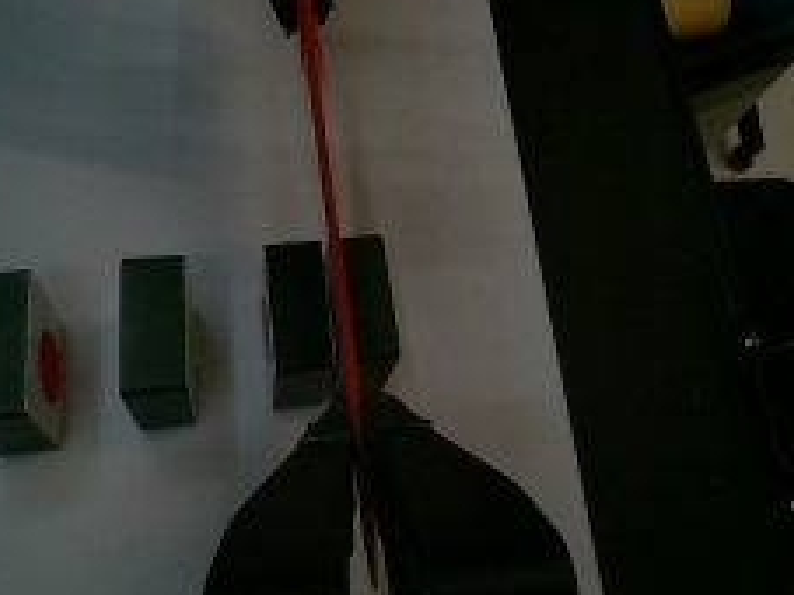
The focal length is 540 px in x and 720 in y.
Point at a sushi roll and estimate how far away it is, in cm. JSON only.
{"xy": [169, 341], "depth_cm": 16.4}
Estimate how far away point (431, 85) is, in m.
0.257
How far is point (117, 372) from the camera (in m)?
0.195
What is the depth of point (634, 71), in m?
0.280
